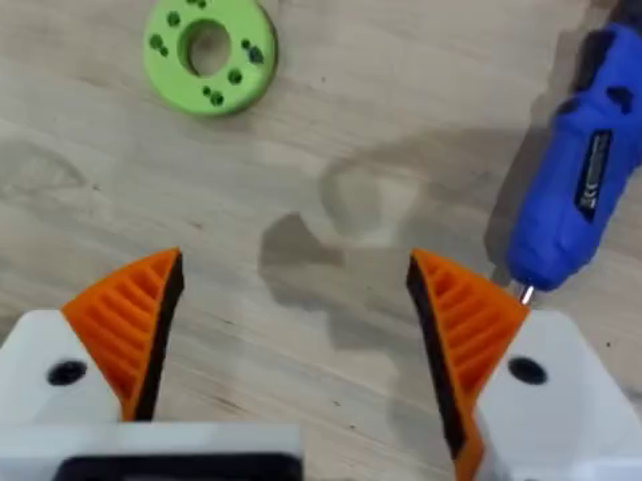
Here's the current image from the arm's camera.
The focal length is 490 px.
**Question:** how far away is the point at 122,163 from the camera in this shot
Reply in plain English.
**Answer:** Approximately 35.8 cm.

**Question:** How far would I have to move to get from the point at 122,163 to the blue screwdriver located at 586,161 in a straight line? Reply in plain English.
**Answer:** The distance is about 30.7 cm.

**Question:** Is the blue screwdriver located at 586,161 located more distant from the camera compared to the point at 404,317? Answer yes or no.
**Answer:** No

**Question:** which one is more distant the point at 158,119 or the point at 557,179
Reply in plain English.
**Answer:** The farther one is the point at 158,119.

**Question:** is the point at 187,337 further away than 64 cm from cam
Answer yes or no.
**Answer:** No

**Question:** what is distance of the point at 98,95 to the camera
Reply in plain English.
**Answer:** Its depth is about 35.2 cm.

